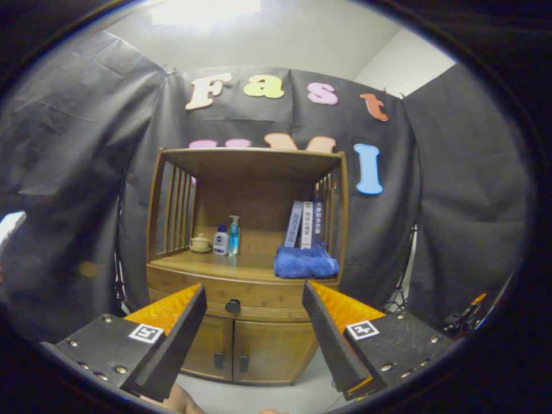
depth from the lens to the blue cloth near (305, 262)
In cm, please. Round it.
46 cm

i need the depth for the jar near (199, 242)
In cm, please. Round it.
70 cm

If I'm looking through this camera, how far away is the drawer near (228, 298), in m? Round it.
0.42 m

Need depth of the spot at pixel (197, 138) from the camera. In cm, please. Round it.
85 cm

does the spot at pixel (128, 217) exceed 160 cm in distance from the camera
no

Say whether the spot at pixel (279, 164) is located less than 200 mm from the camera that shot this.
no

